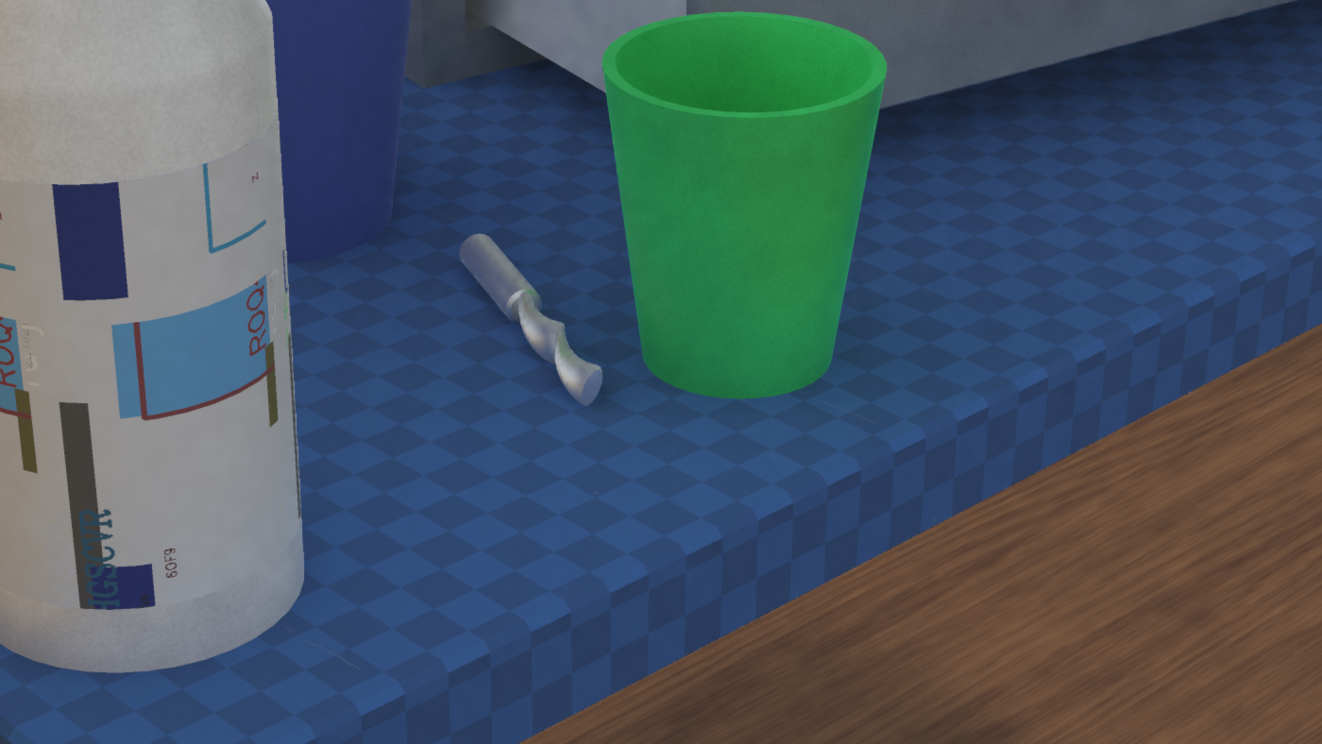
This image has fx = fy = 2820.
From the camera, how far is the cup at pixel <740, 192>? In millimetres, please.
=> About 635 mm
From the camera, how far is the spot at <656, 264>? In millimetres, please.
=> About 656 mm
From the camera, how far is the spot at <731, 296>? In millimetres, please.
=> About 651 mm
From the camera, how far is the spot at <1195, 458>? In millimetres, please.
=> About 1962 mm
From the camera, how far is the spot at <1161, 706>? In millimetres, please.
=> About 1694 mm
From the camera, how far is the spot at <214, 329>? In millimetres, please.
=> About 538 mm
Compute the depth of the spot at <88, 133> in camera coordinates. In millimetres, please.
=> About 509 mm
